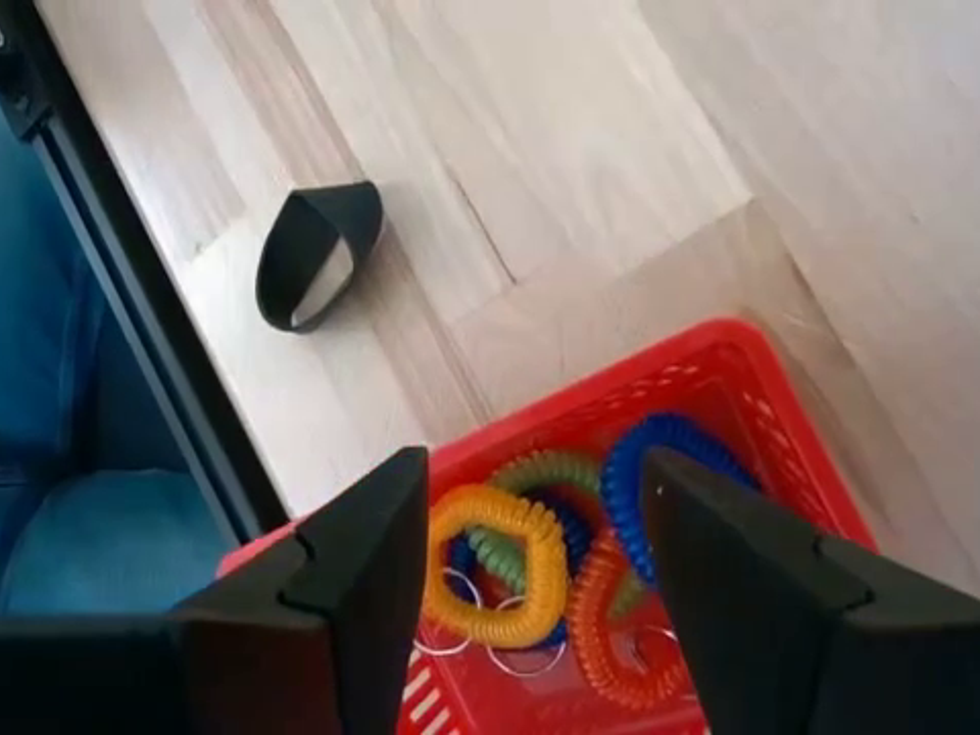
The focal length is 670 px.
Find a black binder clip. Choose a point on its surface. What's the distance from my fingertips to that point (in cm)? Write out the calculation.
Where the fingertips would meet: pixel (546, 478), depth ~ 10.9 cm
Black binder clip: pixel (317, 258), depth ~ 22.1 cm
Forward = object depth - fingertip depth = 22.1 - 10.9 = 11.2 cm
Right of the fingertips ~ -6.5 cm
Down from the fingertips ~ -5.4 cm
Total distance = sqrt(forward**2 + right**2 + down**2) = sqrt(11.2**2 + (-6.5)**2 + (-5.4)**2) = 14.0 cm
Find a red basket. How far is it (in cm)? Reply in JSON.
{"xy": [760, 399], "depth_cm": 12.9}
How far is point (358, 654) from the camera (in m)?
0.064
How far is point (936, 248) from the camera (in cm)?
15.5
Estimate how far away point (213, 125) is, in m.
0.235
